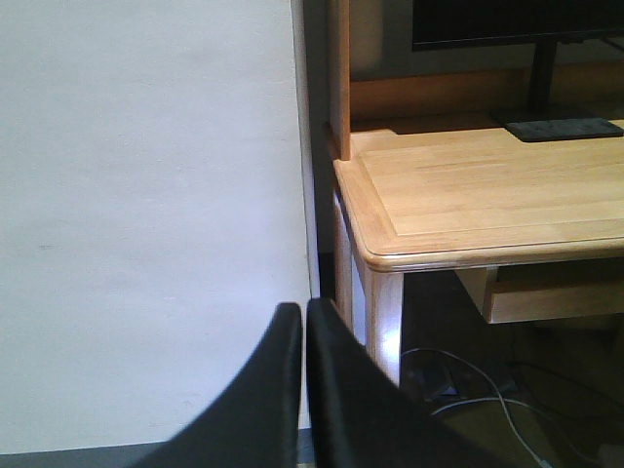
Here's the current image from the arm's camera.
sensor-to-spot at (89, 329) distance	36.2 inches
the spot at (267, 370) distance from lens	3.4 inches
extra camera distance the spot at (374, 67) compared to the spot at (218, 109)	9.3 inches
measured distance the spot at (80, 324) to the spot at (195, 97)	19.4 inches
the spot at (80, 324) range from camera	35.9 inches
